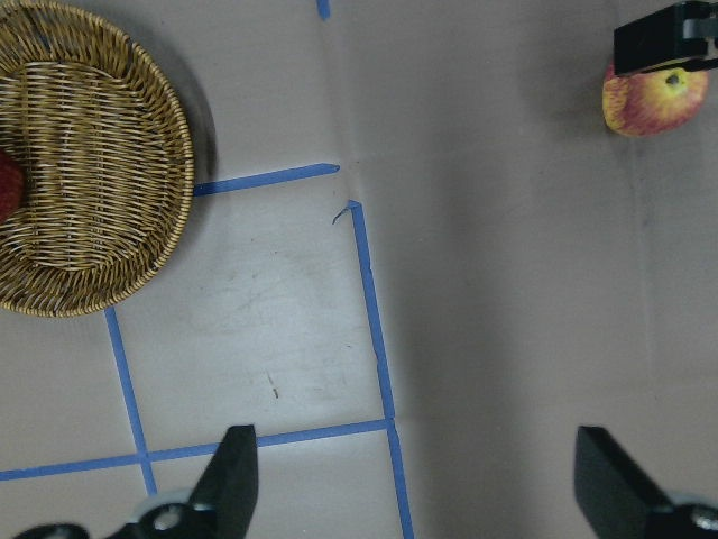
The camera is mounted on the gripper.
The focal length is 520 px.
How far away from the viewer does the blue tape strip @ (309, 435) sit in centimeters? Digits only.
48.2
